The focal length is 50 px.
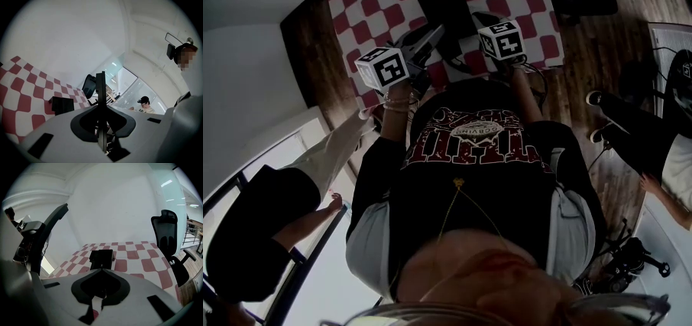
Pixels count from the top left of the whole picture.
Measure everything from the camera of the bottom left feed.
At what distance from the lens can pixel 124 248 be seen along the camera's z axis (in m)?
0.363

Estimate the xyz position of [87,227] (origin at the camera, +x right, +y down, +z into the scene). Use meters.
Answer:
(-0.357, -0.441, 1.151)

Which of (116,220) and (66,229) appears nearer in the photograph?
(116,220)

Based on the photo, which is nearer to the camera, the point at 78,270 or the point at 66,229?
the point at 78,270

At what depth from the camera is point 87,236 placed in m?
1.310

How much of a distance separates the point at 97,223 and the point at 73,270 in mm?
990

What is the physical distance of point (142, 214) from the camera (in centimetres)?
63.4

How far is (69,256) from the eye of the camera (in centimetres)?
129.9

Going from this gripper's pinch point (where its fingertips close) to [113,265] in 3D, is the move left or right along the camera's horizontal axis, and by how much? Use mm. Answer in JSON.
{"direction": "right", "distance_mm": 70}

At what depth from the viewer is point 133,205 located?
2.044 ft

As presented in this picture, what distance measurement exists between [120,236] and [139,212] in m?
0.593

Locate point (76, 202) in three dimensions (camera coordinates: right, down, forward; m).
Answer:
(-0.661, -1.079, 0.906)

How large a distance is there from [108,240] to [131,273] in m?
0.979

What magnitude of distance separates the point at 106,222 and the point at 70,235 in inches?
46.74

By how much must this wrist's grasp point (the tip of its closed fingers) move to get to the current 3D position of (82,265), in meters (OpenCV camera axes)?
(-0.130, 0.094, 0.208)

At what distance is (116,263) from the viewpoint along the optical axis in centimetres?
26.1

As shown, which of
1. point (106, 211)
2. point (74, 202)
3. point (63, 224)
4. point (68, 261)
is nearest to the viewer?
point (68, 261)

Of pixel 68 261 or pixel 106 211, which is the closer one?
pixel 68 261

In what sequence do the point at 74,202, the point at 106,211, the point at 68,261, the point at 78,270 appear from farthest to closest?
1. the point at 74,202
2. the point at 106,211
3. the point at 68,261
4. the point at 78,270

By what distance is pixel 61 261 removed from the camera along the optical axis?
1084mm

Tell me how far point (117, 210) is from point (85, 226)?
0.846m

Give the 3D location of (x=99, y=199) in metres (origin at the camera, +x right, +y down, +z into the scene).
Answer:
(-0.048, -0.890, 0.753)

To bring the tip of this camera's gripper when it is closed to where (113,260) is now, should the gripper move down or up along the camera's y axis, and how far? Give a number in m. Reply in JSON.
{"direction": "down", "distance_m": 0.043}

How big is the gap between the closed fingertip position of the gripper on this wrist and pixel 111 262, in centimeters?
9.0

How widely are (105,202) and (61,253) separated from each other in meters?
1.632

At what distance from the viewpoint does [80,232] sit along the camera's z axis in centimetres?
132.2

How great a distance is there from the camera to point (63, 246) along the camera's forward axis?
1.145 m
